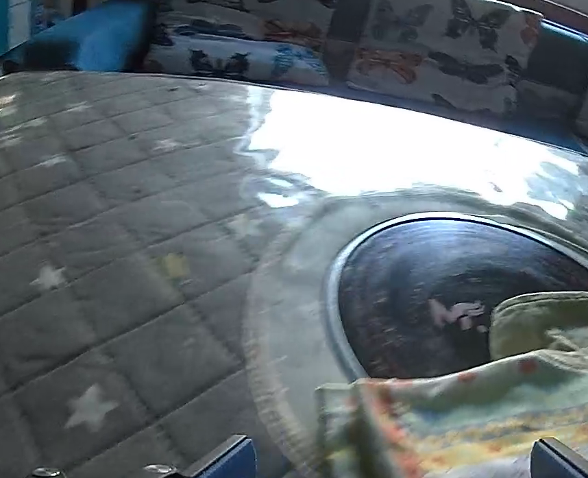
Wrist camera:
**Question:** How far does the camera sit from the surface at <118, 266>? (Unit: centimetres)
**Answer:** 29.3 cm.

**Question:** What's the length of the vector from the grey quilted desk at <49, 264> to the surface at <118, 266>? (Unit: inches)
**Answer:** 1.8 in.

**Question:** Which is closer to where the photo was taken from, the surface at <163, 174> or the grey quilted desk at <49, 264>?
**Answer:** The grey quilted desk at <49, 264>.

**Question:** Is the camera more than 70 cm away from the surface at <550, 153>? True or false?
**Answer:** False.

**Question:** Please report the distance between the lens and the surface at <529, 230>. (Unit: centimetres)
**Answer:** 39.1 cm.

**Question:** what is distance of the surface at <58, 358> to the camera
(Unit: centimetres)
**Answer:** 23.2 cm.

